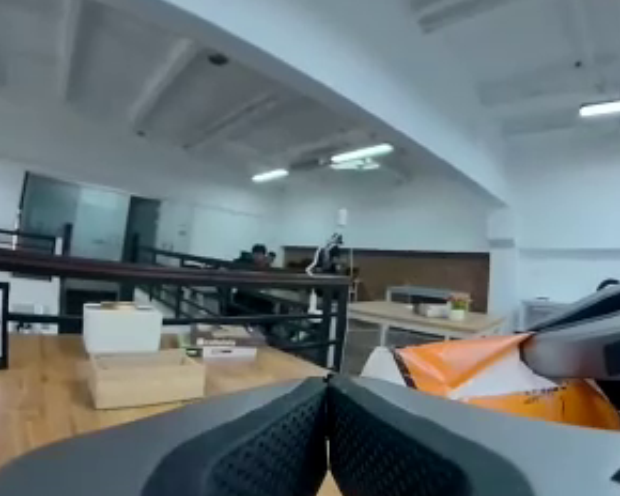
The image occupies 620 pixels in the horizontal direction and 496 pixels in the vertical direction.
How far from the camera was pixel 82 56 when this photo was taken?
381.3 centimetres

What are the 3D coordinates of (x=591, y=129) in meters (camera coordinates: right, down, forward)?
(4.188, -1.677, 3.712)

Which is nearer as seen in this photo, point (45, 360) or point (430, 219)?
point (45, 360)

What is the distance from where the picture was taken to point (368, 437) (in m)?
0.086

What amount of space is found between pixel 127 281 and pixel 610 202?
216.99 inches

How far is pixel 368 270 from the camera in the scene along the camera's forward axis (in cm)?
604.0

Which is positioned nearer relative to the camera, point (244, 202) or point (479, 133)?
point (479, 133)

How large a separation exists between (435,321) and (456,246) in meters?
3.379

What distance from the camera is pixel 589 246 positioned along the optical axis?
12.226 ft

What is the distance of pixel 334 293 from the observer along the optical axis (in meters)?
2.097

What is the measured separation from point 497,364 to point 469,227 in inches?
213.90

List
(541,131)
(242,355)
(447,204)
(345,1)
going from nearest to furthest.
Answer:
(242,355), (345,1), (541,131), (447,204)

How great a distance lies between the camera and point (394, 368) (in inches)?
6.48

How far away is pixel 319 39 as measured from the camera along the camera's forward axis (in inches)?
72.54

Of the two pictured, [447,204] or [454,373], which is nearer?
[454,373]

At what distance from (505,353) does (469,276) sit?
17.619ft

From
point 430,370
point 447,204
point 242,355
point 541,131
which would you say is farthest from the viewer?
point 447,204

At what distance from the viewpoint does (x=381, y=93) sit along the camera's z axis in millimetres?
2279

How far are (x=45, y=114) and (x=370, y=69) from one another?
20.702 feet

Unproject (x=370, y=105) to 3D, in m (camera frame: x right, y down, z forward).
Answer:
(0.438, -1.017, 2.170)

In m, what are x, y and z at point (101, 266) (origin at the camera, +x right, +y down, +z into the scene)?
(-0.808, 0.083, 1.147)

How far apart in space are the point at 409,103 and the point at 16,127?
676.8cm

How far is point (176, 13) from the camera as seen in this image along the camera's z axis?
4.128 feet
